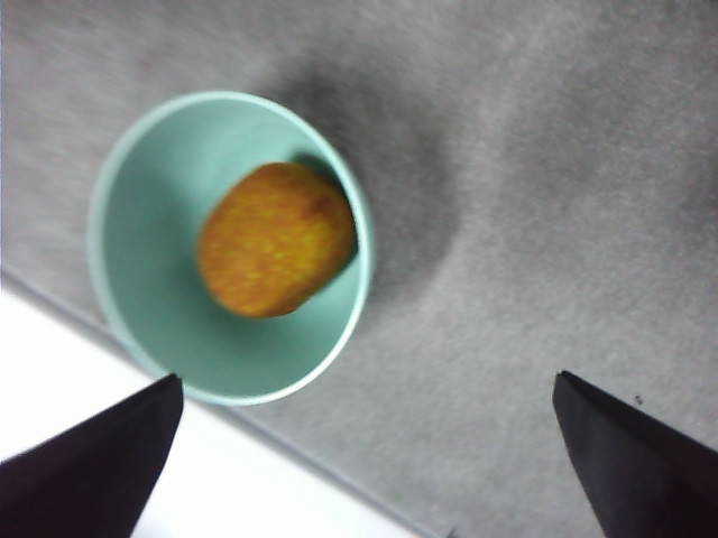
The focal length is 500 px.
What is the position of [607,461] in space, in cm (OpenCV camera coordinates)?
(4.7, 3.8, 9.9)

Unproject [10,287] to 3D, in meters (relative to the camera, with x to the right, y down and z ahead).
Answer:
(-0.216, 0.012, 0.307)

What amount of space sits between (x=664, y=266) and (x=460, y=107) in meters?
0.102

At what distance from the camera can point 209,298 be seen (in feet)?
0.794

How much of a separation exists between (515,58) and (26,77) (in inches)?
10.18

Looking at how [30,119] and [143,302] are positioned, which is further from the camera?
[30,119]

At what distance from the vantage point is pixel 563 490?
222mm

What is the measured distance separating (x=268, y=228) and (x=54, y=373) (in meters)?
0.198

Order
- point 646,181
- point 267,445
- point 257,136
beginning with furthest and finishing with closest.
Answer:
point 267,445 → point 257,136 → point 646,181

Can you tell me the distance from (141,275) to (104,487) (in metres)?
0.146

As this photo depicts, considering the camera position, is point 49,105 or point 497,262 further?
point 49,105

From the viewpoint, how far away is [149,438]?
10.7 cm

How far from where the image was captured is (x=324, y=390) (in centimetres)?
25.0

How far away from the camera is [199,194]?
23.5 cm

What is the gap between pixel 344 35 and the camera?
0.727ft

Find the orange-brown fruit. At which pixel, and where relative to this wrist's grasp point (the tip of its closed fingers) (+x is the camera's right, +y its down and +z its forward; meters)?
(276, 240), offset (-0.036, -0.040, 0.073)

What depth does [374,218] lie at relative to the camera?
22.9cm

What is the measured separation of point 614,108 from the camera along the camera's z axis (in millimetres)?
194
